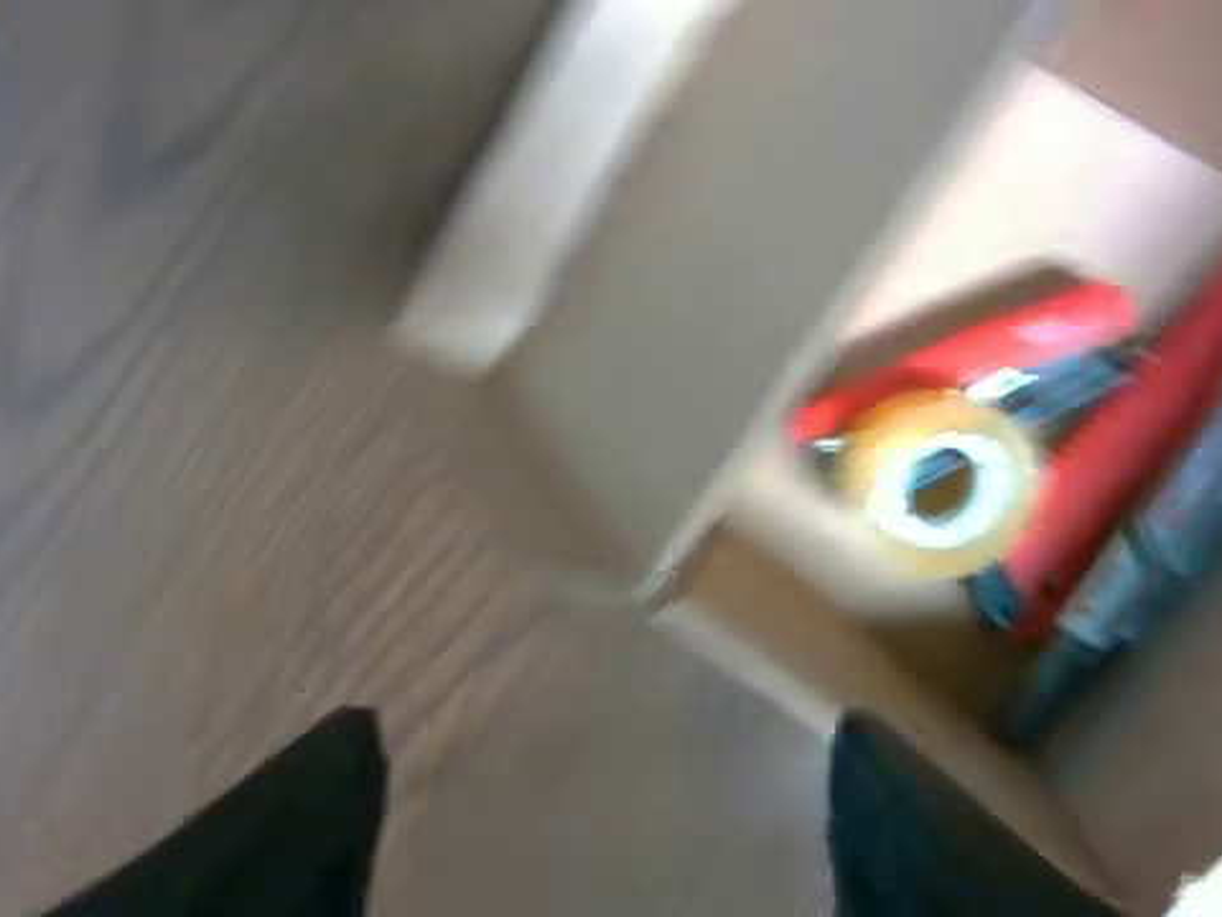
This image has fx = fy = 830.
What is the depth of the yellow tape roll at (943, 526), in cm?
26.0
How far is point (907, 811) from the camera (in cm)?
7.1
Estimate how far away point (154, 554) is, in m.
0.354
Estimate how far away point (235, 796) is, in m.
0.071
